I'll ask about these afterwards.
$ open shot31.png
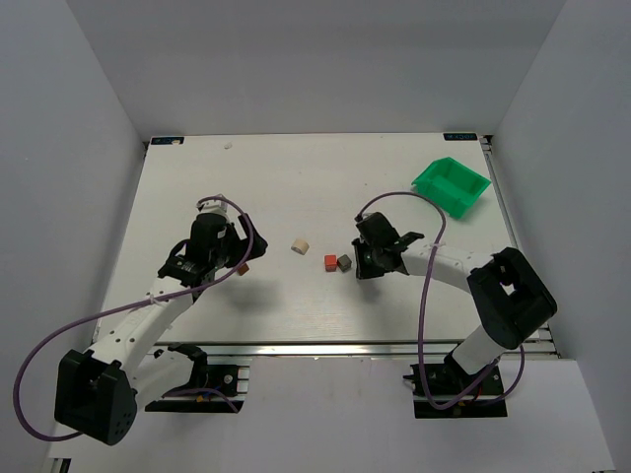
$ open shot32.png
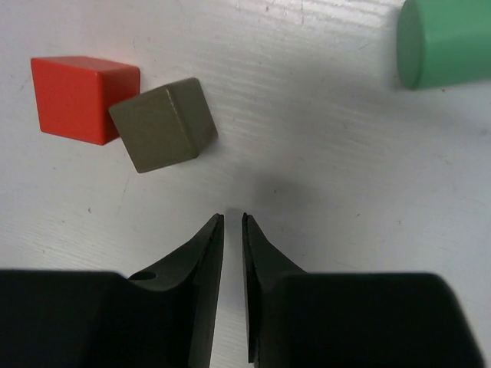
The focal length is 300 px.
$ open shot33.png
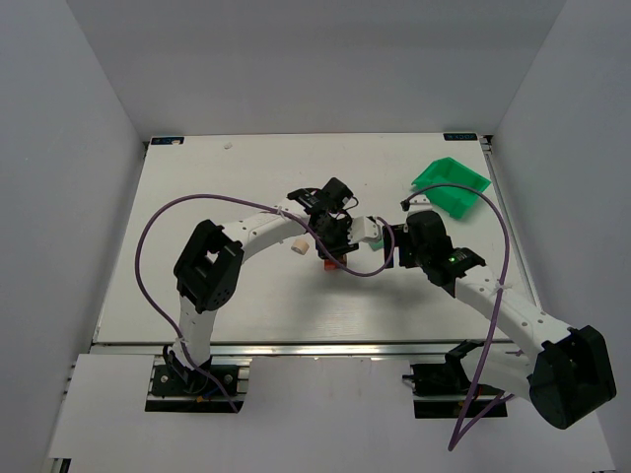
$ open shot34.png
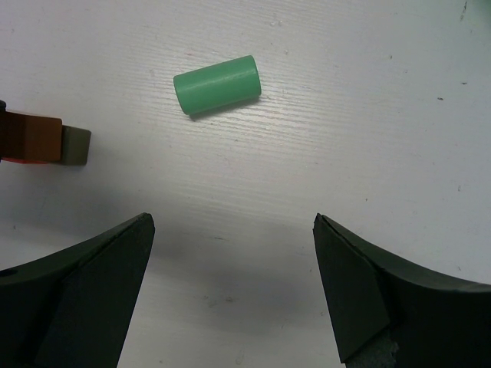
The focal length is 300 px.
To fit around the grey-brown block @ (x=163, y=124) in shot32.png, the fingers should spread 4cm.
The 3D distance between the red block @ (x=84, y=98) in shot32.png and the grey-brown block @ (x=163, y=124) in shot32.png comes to 3cm.
